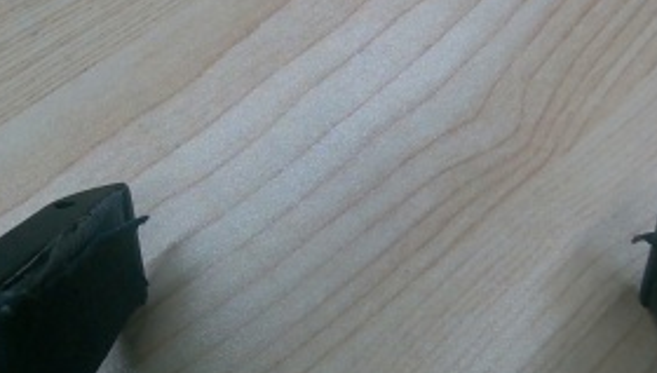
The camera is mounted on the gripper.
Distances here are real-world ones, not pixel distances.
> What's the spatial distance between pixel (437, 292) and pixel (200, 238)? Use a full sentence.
From pixel (437, 292) to pixel (200, 238) it is 2 in.
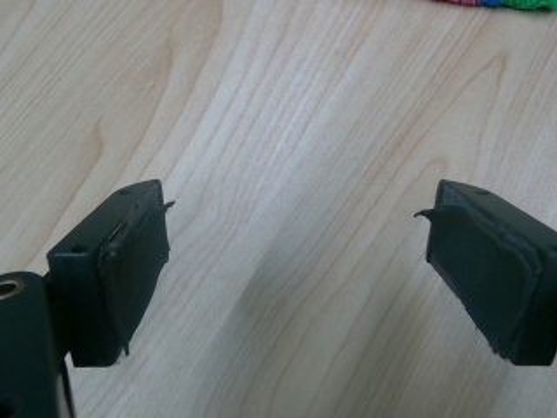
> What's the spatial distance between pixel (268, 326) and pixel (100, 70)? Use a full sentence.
From pixel (268, 326) to pixel (100, 70) it is 6 in.
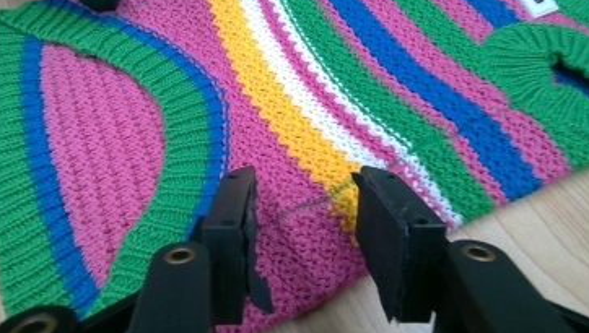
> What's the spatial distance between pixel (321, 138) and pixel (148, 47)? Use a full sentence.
From pixel (321, 138) to pixel (148, 47) it is 3 in.
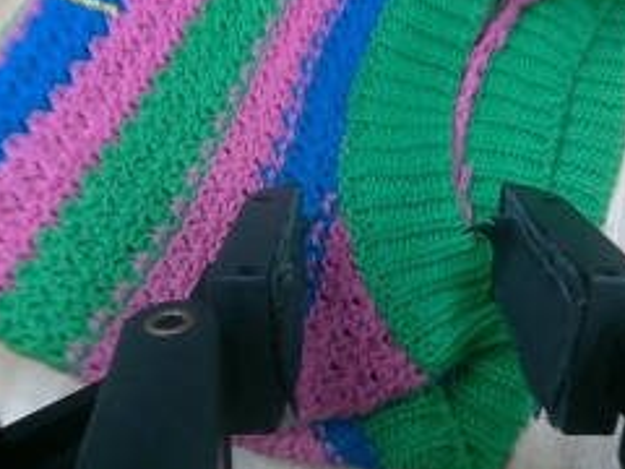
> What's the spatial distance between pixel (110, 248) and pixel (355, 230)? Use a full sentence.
From pixel (110, 248) to pixel (355, 230) it is 2 in.
